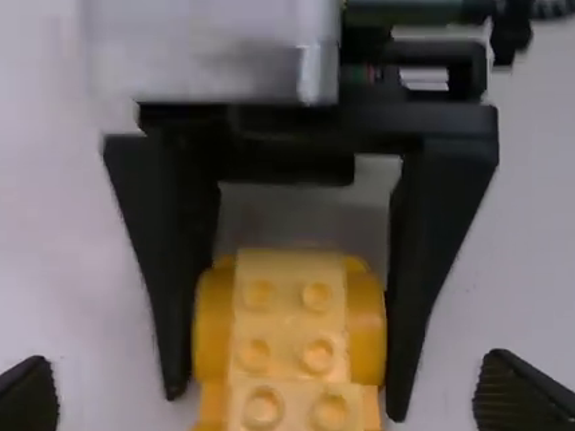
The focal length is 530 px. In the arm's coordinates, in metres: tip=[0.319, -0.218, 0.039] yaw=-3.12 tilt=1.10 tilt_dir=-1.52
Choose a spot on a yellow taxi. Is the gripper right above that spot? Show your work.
Yellow taxi: at (294, 315)
Spot straight below the gripper: (278, 428)
Offset right in the picture ≈ 0.005 m
Offset up in the picture ≈ 0.028 m
Picture right, in the arm's axes = (cos(yaw), sin(yaw)) = (cos(-3.12), sin(-3.12)) = (-1.000, -0.022)
Picture up, in the arm's axes = (-sin(yaw), cos(yaw)) = (0.022, -1.000)
Move = offset right * picture right + offset up * picture up = 0.005 * (-1.000, -0.022) + 0.028 * (0.022, -1.000) = (-0.004, -0.028) m
Target = tip + move = (0.319, -0.218) + (-0.004, -0.028) = (0.315, -0.246) m
Length of the move = sqrt((-0.004)^2 + (-0.028)^2) = 0.028 m
Lined up (within 0.02 m)? 0.028 >= 0.02, so no
